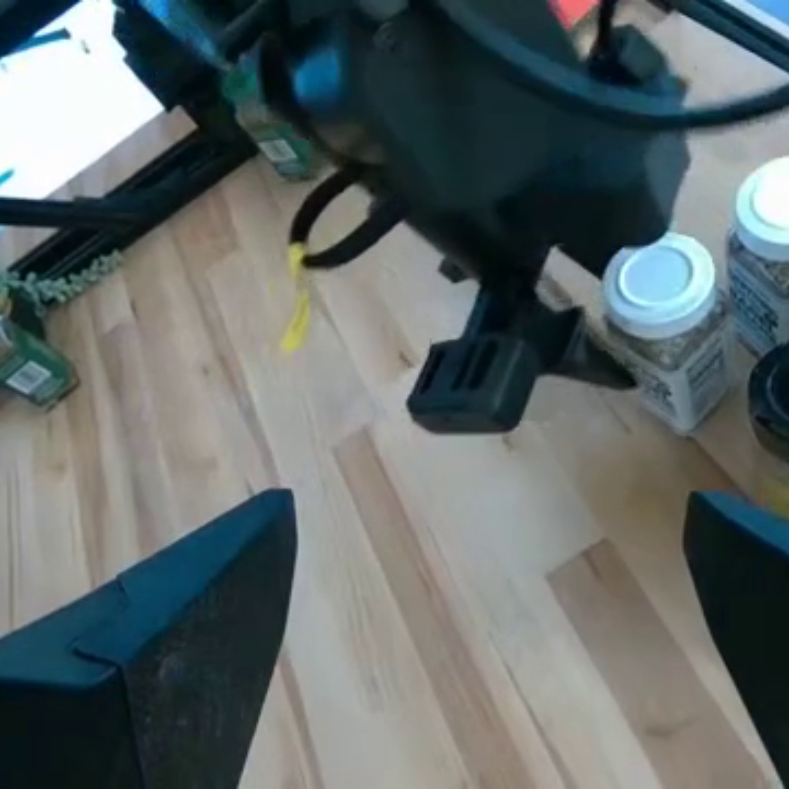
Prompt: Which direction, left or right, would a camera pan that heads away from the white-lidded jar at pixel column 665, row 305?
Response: Left

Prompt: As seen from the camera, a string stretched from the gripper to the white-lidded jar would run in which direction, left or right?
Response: Right

